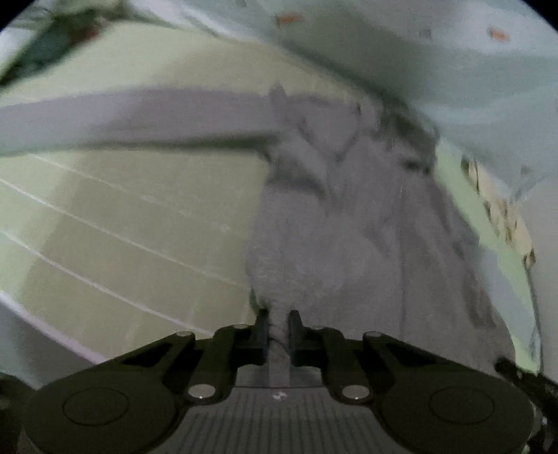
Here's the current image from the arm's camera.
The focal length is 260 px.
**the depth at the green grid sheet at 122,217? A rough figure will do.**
I'd estimate 8 inches.

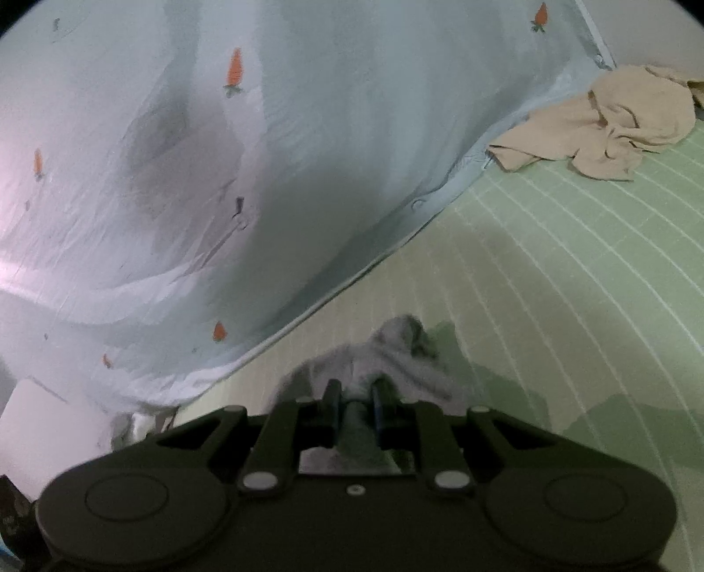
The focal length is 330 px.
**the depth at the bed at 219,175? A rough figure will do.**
I'd estimate 17 inches.

